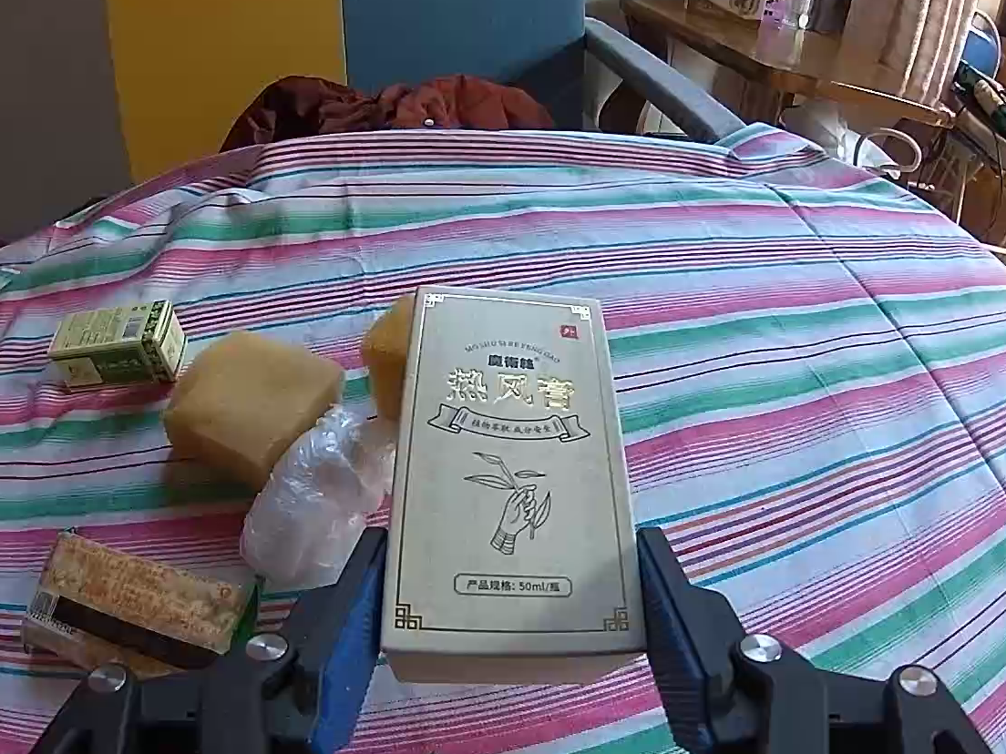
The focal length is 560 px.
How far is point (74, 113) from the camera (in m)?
0.602
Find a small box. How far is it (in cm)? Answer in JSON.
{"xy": [510, 556], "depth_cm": 10.3}
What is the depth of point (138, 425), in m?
0.228
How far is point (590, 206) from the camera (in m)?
0.363
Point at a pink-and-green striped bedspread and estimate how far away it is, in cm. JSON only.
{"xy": [869, 442], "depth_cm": 24.3}
